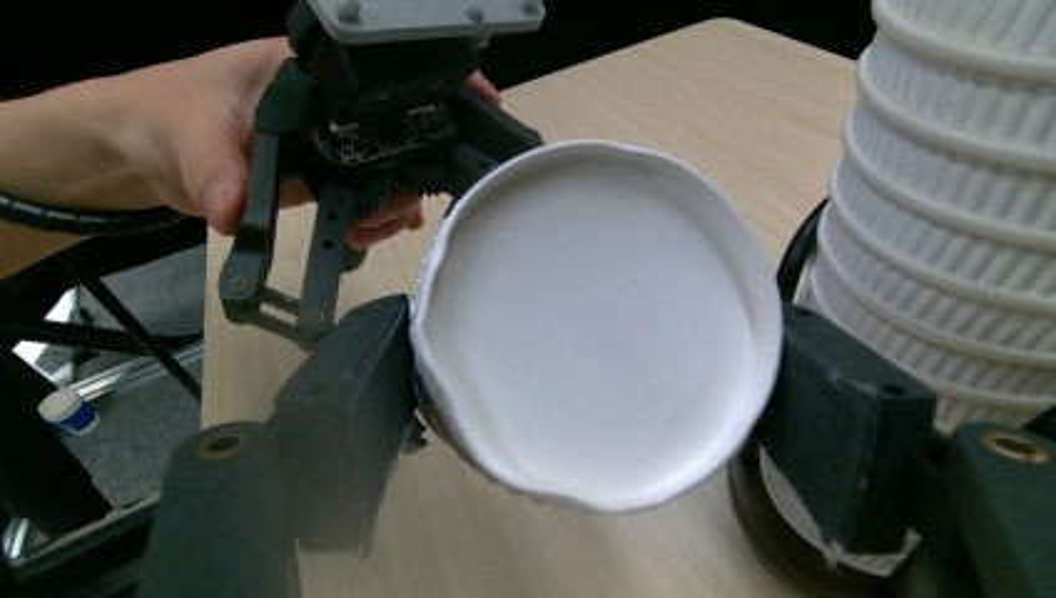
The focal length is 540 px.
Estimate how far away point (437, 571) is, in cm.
23.1
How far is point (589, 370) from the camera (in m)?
0.085
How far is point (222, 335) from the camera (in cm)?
36.3
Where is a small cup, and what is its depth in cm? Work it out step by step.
Pixel: (63, 407)
Opposite edges: (51, 394), (88, 431)
Apparent size = √((88 − 51)² + (431 − 394)²) = 52 px
Actual size ≈ 11.5 cm
Distance from the camera = focal length × actual size ÷ apparent size = 540 × 11.5 ÷ 52 = 119.4 cm
